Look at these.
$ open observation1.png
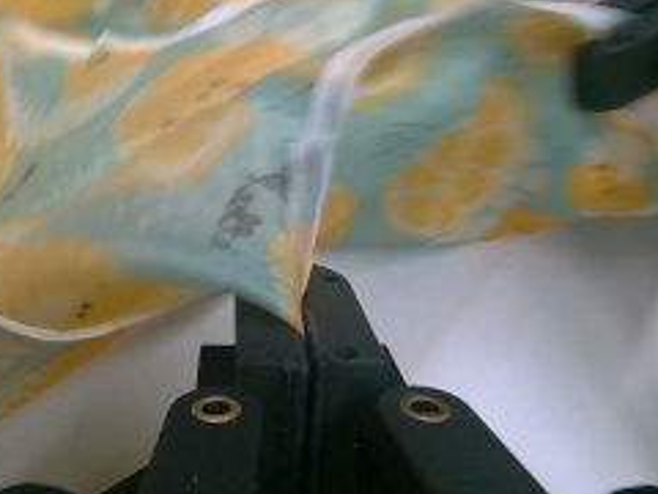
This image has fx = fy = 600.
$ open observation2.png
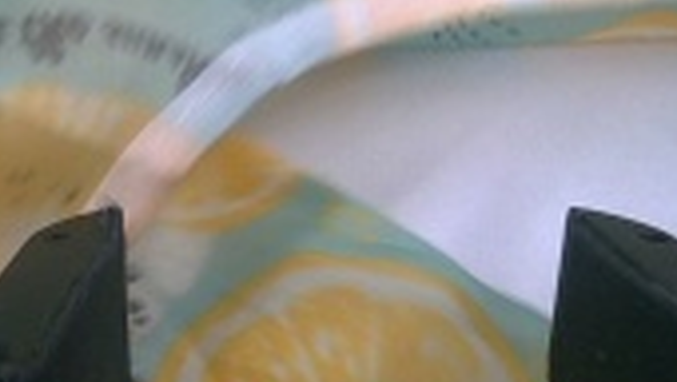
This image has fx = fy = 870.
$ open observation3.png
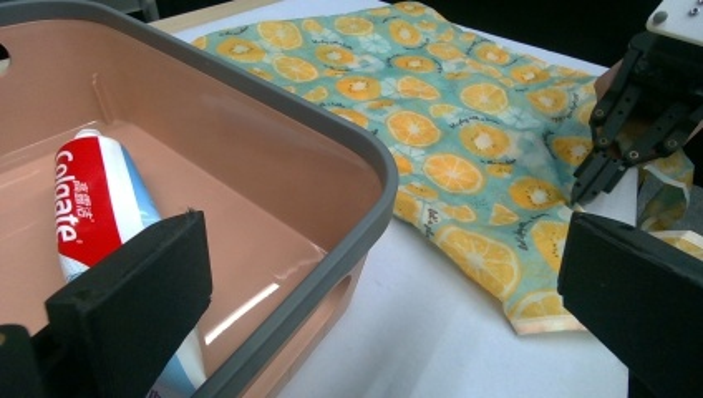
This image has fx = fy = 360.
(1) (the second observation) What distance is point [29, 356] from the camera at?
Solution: 6.3cm.
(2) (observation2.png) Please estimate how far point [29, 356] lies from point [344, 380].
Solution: 4.5cm.
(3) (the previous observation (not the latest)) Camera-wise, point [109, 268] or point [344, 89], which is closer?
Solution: Point [109, 268].
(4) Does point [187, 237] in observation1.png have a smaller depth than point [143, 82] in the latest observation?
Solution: Yes.
